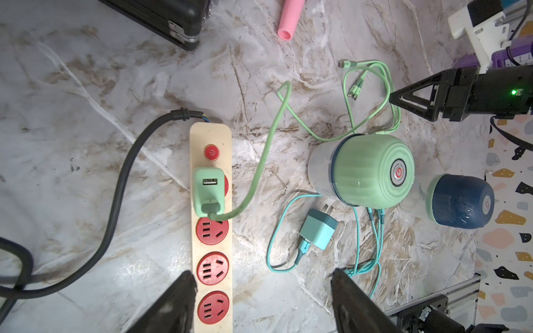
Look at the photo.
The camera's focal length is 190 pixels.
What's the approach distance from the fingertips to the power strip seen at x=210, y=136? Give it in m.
About 0.140 m, forward only.
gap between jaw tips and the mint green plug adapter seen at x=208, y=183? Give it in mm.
96 mm away.
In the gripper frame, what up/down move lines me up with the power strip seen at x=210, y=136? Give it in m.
Move 0.028 m up.
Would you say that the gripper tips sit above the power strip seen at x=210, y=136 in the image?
No.
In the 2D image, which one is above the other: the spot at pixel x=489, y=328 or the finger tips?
In the 2D image, the finger tips are above the spot at pixel x=489, y=328.
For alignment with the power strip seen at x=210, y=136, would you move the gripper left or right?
The answer is left.
